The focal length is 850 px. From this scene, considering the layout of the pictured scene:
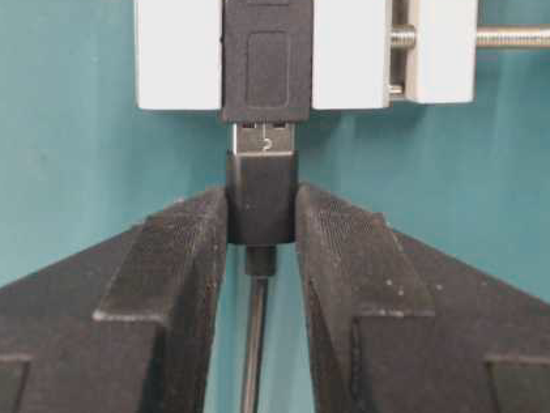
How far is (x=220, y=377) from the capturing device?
0.592 ft

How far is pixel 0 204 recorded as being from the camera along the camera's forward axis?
6.42 inches

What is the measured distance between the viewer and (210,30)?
0.525 ft

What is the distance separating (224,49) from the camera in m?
0.161

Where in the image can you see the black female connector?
[268, 34]

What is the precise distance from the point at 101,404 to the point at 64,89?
99 millimetres

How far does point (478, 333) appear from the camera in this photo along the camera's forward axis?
86 millimetres

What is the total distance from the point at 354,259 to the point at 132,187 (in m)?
0.071

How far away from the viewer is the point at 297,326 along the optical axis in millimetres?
181

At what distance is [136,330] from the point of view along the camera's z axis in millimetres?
85

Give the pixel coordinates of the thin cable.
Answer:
(251, 361)

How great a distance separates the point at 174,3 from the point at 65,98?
0.091ft

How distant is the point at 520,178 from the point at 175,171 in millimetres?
76

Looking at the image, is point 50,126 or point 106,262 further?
point 50,126

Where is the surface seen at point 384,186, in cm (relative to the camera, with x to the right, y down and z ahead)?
(2.3, -0.4, 18.0)

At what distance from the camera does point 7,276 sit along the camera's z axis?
16.6 cm

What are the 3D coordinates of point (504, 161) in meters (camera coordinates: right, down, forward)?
(0.050, -0.010, 0.185)

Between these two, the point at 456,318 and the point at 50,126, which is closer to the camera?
the point at 456,318

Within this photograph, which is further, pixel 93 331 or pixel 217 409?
pixel 217 409
